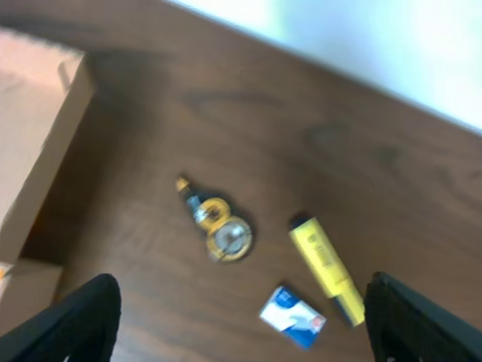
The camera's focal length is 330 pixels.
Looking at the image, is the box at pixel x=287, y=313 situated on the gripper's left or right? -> right
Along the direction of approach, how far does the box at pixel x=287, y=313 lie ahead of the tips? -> approximately 5.9 inches
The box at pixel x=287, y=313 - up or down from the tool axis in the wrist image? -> down
